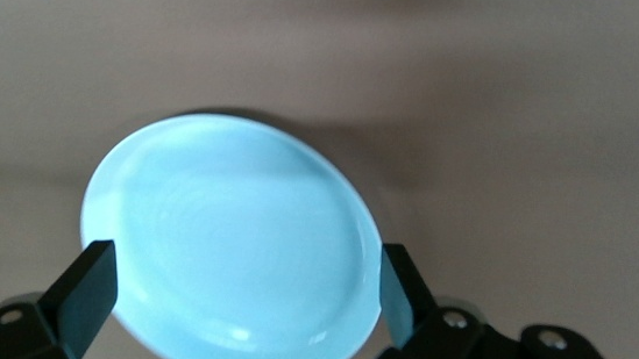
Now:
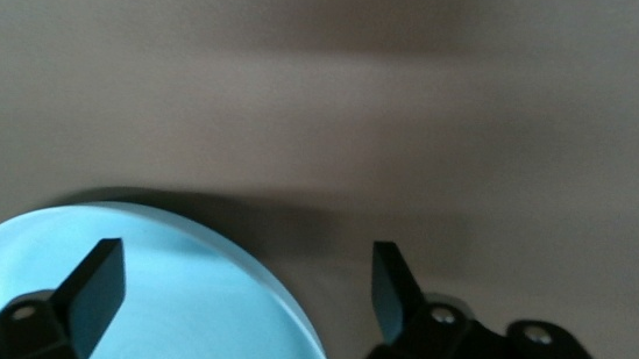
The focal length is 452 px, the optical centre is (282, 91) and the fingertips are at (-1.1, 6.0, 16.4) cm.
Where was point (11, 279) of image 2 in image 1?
[128, 186]
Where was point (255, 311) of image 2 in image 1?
[316, 191]
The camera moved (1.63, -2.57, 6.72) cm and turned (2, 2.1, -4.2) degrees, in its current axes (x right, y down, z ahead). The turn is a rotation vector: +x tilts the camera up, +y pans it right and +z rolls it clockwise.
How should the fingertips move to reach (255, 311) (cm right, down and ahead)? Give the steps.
Same point in image 1: (316, 191)
Lens distortion: small
With the camera's turn undone = (316, 191) rotated by (-2, -2.1, 4.2) degrees = (292, 209)
Disparity in y = 209 − 311 = -102 px
Pixels from centre = 209 − 91 = 118 px
Depth = (focal length × move down − pixels from centre × move ahead) ÷ disparity = (452 × (-2.57) − 118 × 6.72) ÷ (-102) = (-1161.64 − 792.96) ÷ (-102) = -1954.6 ÷ (-102) = 19.2 cm
Right of the camera = (x − centre x) × depth ÷ focal length = (255 − 282) × 19.2 ÷ 452 = -1.1 cm
Down from the camera = (y − centre y) × depth ÷ focal length = (311 − 91) × 19.2 ÷ 452 = 9.3 cm
From the fingertips = (right, down, depth) − fingertips = (-1.1, 9.3, 19.2) − (-1.1, 6.0, 16.4) = (0.0, 3.3, 2.8) cm
Between the fingers? no
